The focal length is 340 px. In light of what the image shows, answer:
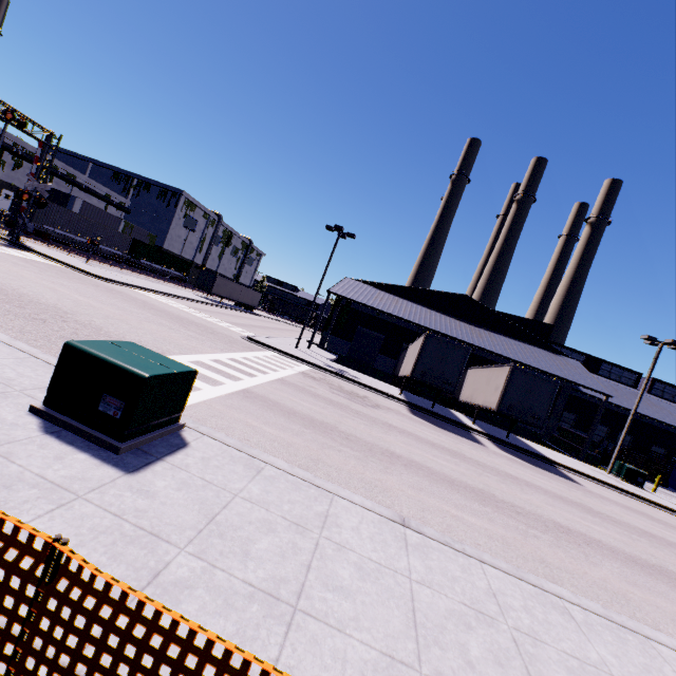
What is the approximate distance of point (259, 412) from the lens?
920 centimetres

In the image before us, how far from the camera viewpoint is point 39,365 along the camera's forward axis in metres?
6.25

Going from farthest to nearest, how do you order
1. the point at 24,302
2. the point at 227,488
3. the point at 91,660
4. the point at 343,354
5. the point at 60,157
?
1. the point at 60,157
2. the point at 343,354
3. the point at 24,302
4. the point at 227,488
5. the point at 91,660

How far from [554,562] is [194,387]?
30.4 ft

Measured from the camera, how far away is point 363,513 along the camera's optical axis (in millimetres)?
5445

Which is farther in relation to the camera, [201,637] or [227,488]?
[227,488]

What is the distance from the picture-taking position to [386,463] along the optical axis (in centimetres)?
906

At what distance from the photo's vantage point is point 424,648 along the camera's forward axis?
10.9 ft

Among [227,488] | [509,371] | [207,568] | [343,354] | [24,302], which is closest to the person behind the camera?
[207,568]

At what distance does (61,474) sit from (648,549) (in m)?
15.1

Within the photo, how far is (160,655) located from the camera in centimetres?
170

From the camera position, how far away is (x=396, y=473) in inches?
338

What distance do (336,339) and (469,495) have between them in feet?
88.9

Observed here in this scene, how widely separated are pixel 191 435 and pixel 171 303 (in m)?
23.8

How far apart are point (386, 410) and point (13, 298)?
1494 cm

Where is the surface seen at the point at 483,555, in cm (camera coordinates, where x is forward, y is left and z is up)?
(555, -239, -356)

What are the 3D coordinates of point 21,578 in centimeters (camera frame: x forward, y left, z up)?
(182, 170, -129)

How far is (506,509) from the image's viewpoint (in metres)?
9.07

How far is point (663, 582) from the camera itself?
822cm

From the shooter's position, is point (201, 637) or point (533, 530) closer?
point (201, 637)

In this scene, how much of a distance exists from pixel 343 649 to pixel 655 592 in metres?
8.76

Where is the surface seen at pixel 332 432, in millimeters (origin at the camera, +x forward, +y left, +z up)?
(9898, 170, -2768)

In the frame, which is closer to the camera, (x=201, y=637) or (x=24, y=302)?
(x=201, y=637)
